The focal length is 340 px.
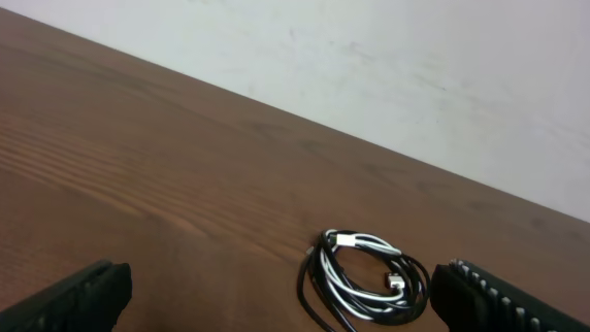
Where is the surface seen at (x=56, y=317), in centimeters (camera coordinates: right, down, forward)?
(-4.9, 3.1, 6.7)

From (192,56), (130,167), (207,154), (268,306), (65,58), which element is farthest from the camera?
(192,56)

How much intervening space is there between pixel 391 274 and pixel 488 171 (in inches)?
16.64

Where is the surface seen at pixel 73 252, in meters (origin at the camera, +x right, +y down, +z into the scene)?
(-0.168, 0.065, 0.248)

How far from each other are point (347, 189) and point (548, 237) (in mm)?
380

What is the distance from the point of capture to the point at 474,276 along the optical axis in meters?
0.084

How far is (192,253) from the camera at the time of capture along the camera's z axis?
287 mm

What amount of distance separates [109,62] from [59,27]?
0.429 feet

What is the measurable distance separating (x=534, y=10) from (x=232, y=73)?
0.477 metres

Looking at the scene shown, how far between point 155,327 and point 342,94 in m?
0.463

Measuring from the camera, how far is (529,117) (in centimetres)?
58.9

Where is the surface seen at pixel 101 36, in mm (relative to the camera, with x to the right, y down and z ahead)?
(-328, -219, 550)

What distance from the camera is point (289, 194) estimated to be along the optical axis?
40.7 centimetres

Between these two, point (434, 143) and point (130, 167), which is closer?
point (130, 167)

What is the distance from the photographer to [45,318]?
6.4 centimetres

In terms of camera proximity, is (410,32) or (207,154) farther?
(410,32)

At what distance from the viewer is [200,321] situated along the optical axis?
24.2 cm

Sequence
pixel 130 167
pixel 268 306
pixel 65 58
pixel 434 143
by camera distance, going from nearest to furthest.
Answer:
pixel 268 306 < pixel 130 167 < pixel 65 58 < pixel 434 143

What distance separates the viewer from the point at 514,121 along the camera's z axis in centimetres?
59.4

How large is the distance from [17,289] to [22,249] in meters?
0.034

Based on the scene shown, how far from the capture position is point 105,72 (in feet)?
1.589

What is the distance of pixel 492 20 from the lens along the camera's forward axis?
0.513 m

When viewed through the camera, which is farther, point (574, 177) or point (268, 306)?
point (574, 177)
